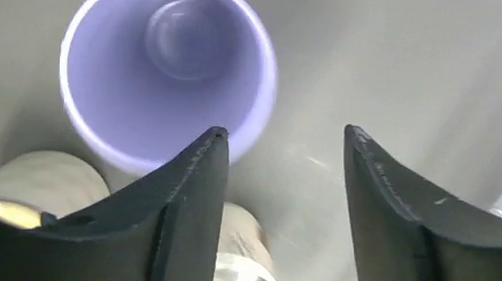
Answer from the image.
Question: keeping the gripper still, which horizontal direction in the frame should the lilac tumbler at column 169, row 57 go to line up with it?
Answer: Right

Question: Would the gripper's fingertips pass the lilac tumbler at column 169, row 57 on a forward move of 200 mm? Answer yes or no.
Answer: Yes

